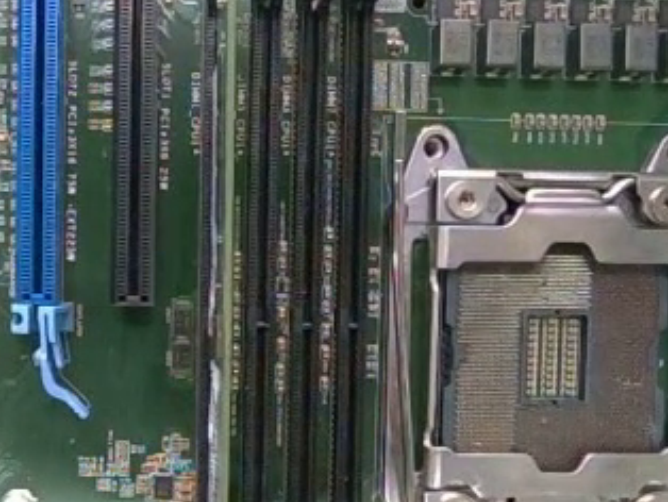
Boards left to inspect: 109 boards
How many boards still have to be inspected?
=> 109 boards
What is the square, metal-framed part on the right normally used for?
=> Holding a computer processor
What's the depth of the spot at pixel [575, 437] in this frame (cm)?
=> 19.9 centimeters.
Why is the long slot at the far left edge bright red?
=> The long slot at the far left is blue, not red.
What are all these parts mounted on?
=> They are mounted on a green computer circuit board.
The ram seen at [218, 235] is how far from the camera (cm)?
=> 18.6 centimeters.
